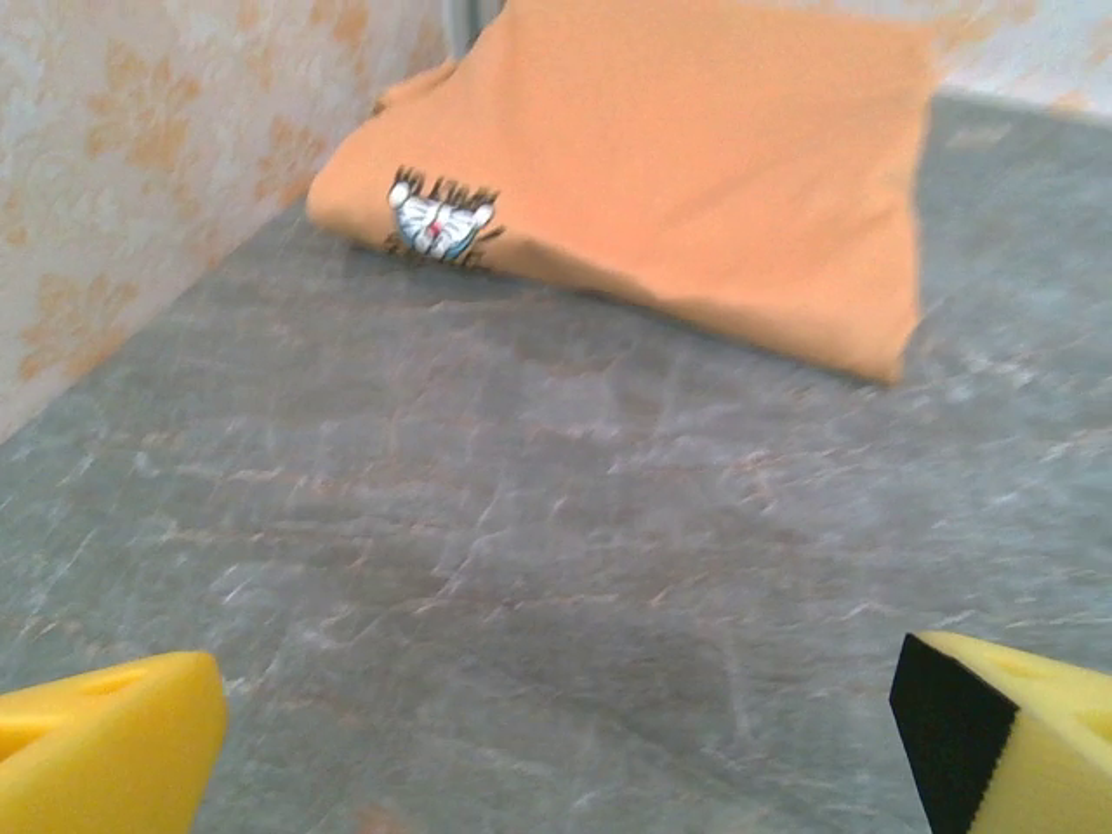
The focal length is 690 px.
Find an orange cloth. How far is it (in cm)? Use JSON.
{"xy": [701, 160], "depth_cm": 26.8}
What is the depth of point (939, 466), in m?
0.214
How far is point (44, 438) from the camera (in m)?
0.220
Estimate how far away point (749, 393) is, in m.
0.233
